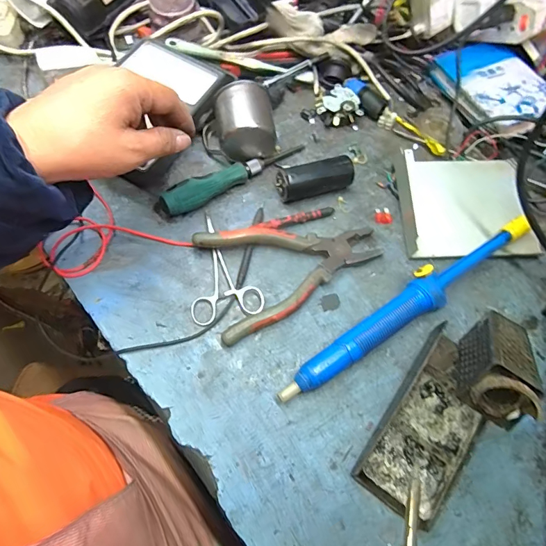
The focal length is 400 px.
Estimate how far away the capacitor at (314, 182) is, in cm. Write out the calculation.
Edge pixels: (275, 187), (354, 170)
True span ~ 9.0 cm
Span in the image = sqrt((354 - 275)**2 + (187 - 170)**2) = 81 px
Distance = focal length * true span / span in the image = 400 * 9.0 / 81 = 44.4 cm
